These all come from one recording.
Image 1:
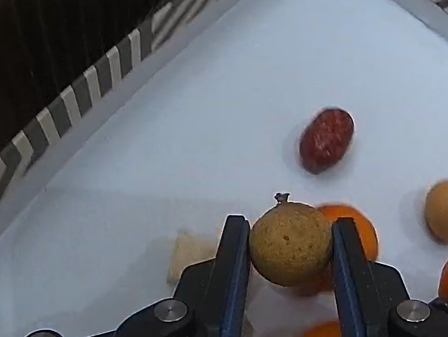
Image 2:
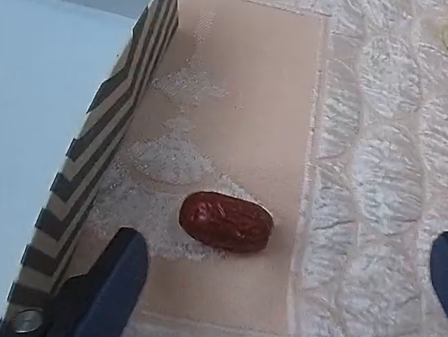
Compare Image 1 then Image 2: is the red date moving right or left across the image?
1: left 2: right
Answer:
1
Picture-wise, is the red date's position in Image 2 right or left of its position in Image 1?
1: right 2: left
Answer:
2
